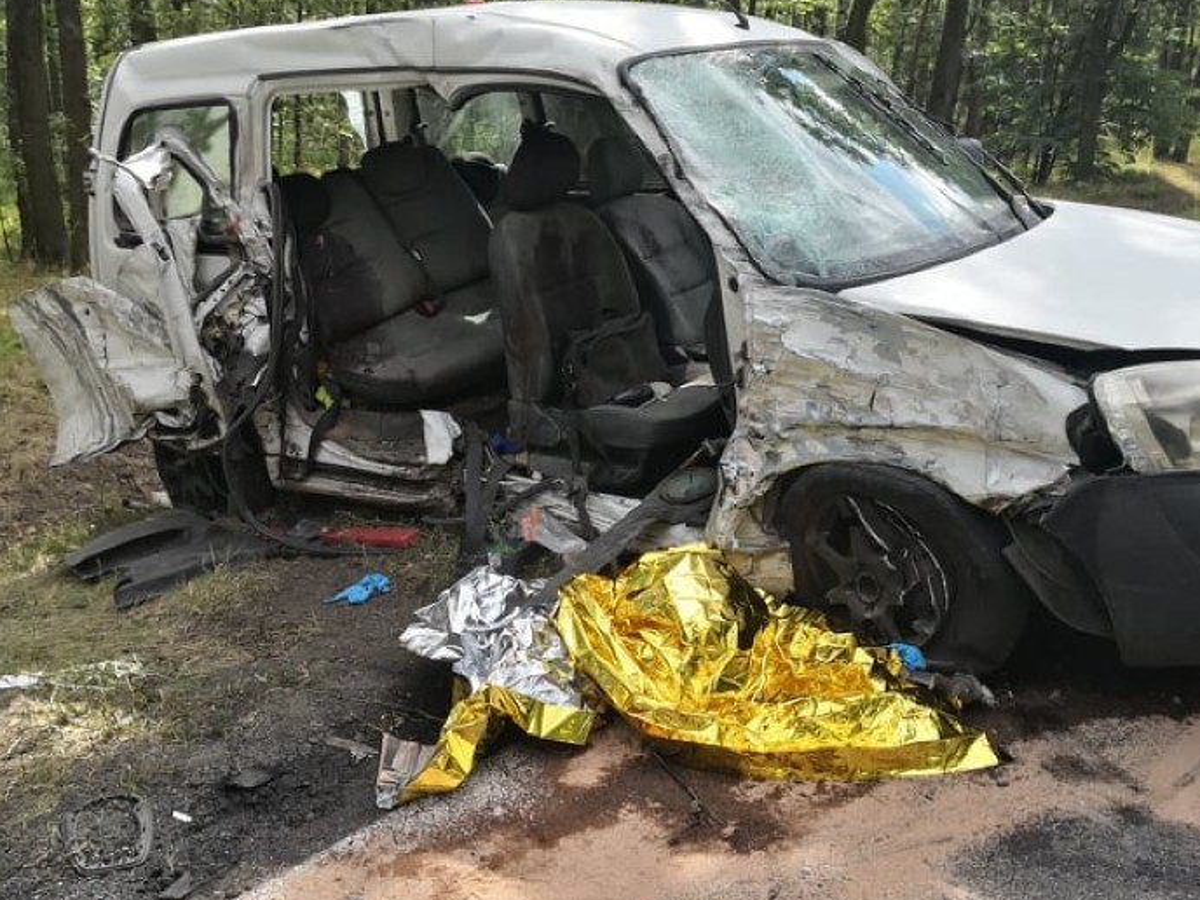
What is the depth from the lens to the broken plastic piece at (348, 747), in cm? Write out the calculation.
Edges: (324, 739), (376, 756)
True size across the view ≈ 17.2 cm
Size in the image = sqrt((376 - 324)^2 + (756 - 739)^2) = 55 px
Focal length ≈ 1230 px
Depth = focal length * true size / size in the image = 1230 * 17.2 / 55 = 384.7 cm
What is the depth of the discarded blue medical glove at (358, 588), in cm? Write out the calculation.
Edges: (329, 603), (388, 576)
True size across the view ≈ 25.5 cm
Size in the image = sqrt((388 - 329)^2 + (603 - 576)^2) = 65 px
Depth = focal length * true size / size in the image = 1230 * 25.5 / 65 = 482.5 cm
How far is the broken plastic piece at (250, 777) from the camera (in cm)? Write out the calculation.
Edges: (223, 785), (277, 773)
True size across the view ≈ 16.4 cm
Size in the image = sqrt((277 - 223)^2 + (785 - 773)^2) = 55 px
Depth = focal length * true size / size in the image = 1230 * 16.4 / 55 = 366.8 cm
